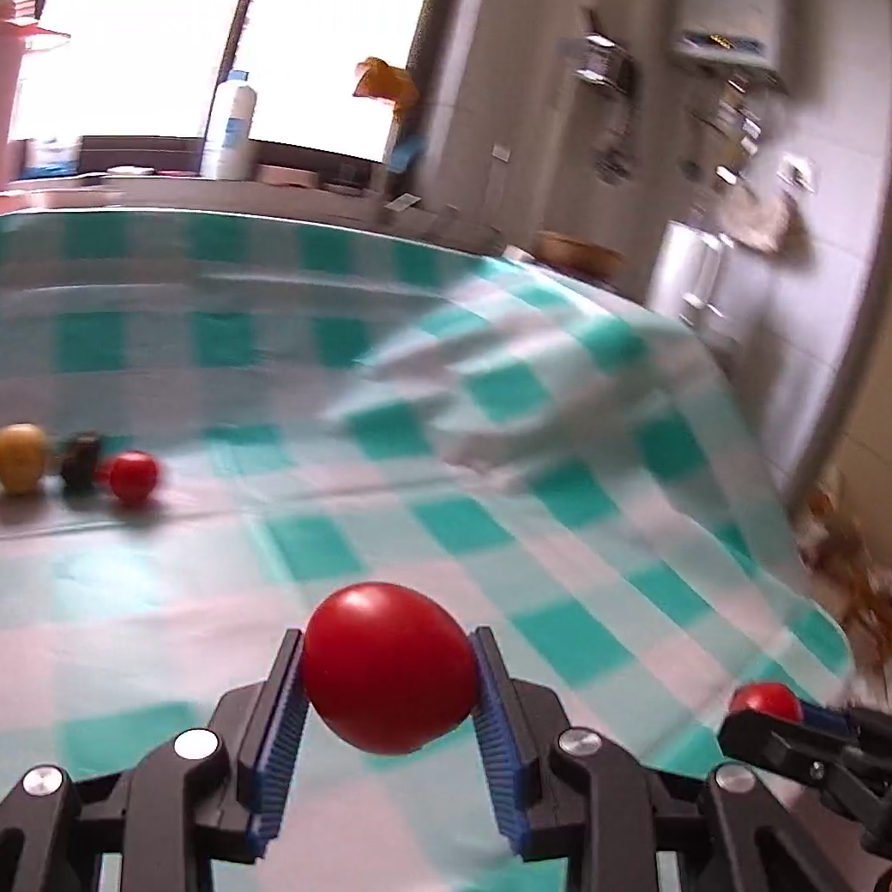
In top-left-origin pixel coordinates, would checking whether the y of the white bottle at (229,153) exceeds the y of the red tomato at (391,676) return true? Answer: no
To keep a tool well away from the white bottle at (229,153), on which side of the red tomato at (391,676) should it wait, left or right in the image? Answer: right
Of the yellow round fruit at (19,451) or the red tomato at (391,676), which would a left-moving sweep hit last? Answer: the yellow round fruit
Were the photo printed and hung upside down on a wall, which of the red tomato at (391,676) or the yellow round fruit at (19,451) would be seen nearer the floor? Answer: the yellow round fruit
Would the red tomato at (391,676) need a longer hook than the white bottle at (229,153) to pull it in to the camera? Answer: no
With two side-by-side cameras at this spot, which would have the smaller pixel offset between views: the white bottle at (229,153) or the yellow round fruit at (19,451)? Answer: the white bottle
